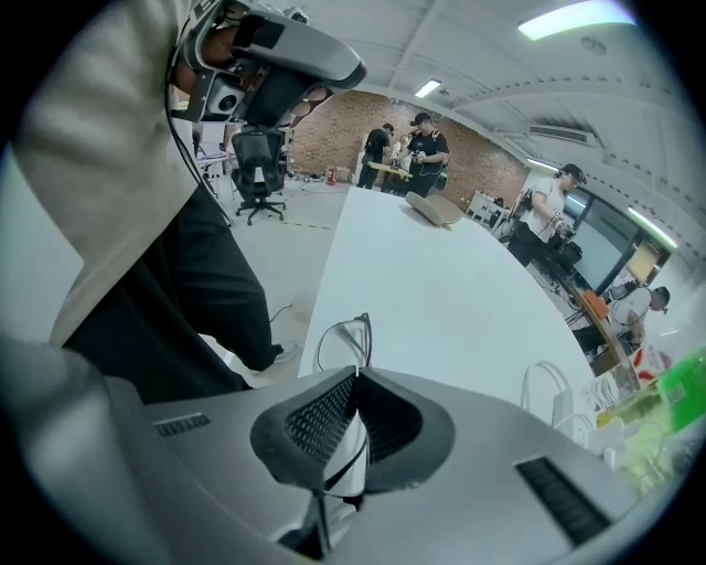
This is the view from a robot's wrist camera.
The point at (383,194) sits 57.5 cm from the camera.
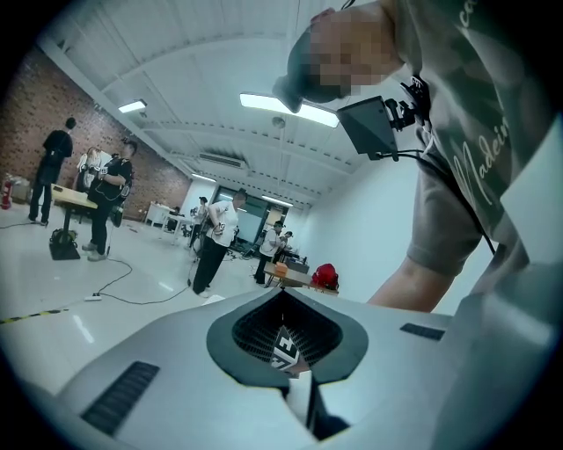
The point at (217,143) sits 285.3 cm from the camera.
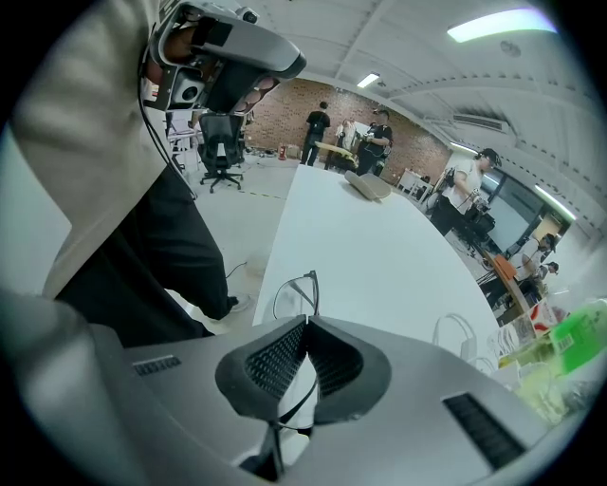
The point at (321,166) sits 351.4 cm from the camera.
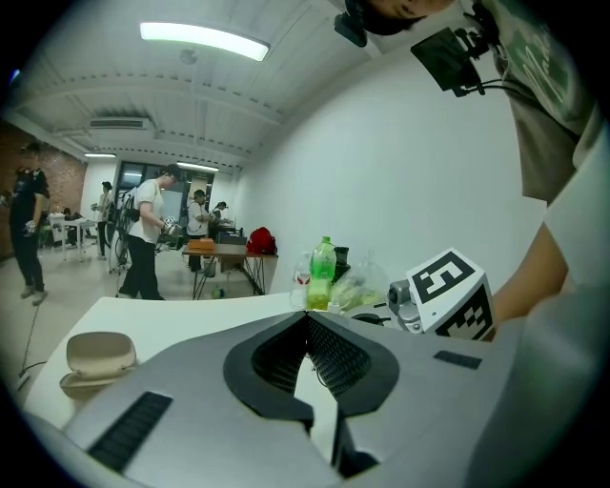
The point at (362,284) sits 50.5 cm from the camera.
